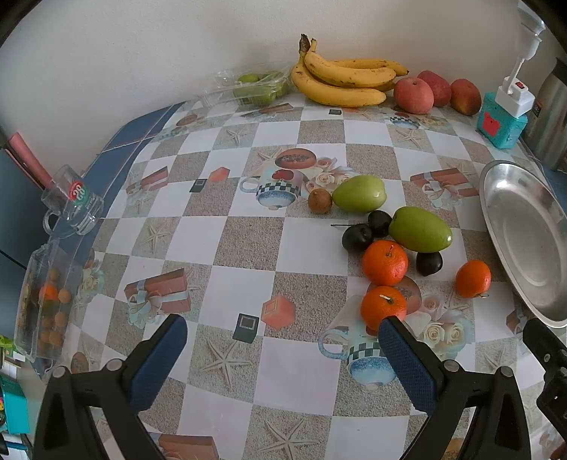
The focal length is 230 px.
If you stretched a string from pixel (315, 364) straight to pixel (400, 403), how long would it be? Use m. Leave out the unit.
0.083

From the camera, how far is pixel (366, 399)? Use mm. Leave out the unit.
138

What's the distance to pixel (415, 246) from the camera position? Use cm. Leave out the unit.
17.0

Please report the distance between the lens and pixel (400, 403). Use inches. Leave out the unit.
5.1

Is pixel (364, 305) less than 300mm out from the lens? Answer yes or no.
yes

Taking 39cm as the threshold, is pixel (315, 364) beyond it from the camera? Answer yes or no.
no

